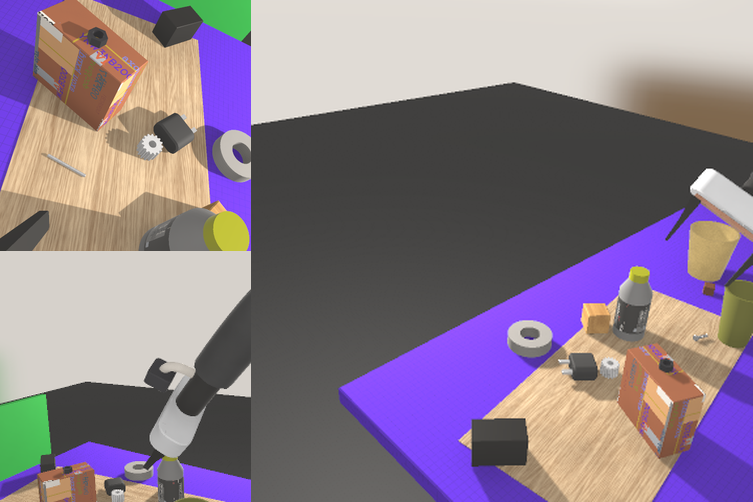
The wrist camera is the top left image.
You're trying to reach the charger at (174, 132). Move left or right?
Right.
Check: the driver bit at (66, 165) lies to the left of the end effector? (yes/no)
Yes.
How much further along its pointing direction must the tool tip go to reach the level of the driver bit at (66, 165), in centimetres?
About 15.2 cm.
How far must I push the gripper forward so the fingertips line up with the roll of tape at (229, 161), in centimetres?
About 22.4 cm.
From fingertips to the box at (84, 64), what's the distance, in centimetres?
About 17.5 cm.
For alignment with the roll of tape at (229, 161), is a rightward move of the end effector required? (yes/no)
Yes.
